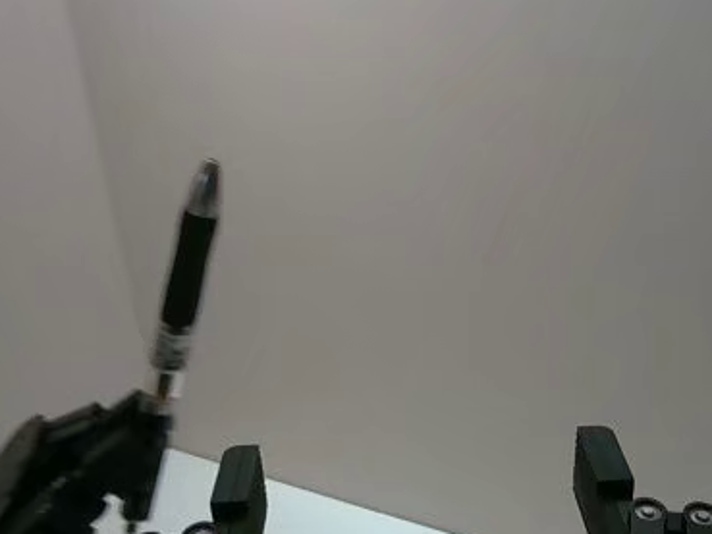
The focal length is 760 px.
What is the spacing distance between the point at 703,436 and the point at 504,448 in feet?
0.603

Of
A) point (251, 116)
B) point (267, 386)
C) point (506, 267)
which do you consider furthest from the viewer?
point (267, 386)

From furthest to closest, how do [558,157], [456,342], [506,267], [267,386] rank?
[267,386] > [456,342] > [506,267] > [558,157]

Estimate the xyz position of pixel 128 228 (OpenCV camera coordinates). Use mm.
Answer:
(-293, -51, 1000)

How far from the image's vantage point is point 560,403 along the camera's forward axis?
609mm

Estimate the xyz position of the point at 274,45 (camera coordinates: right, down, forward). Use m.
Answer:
(-0.076, -0.210, 0.714)

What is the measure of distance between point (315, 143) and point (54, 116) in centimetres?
31.9

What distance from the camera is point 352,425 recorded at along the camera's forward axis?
0.794 m

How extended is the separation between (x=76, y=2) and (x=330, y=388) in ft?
1.837

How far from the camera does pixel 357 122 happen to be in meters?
0.676

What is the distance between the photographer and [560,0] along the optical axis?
1.690 feet

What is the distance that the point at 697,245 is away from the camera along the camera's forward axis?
19.43 inches

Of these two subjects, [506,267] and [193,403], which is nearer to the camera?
[506,267]

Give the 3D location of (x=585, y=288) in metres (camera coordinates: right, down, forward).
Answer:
(0.173, 0.016, 0.564)

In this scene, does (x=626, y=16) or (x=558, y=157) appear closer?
(x=626, y=16)

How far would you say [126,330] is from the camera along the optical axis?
0.953 meters

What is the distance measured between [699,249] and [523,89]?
17.2 centimetres

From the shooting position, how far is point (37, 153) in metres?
0.832

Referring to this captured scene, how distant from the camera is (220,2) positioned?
0.751 metres

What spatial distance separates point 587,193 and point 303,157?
29.4 centimetres

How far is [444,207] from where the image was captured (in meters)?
0.640

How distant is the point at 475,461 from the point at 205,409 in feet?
1.456

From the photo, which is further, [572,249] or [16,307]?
[16,307]
